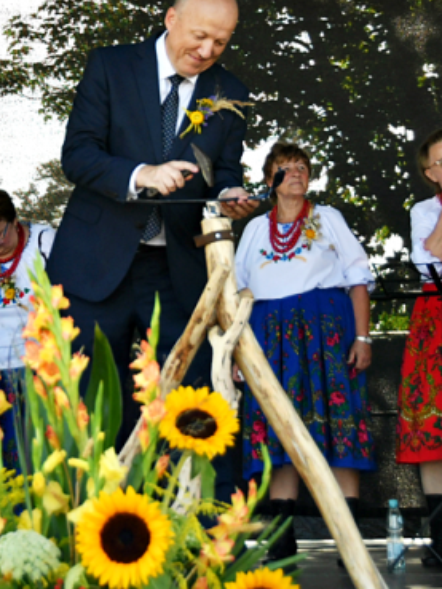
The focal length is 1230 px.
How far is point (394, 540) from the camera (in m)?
4.43
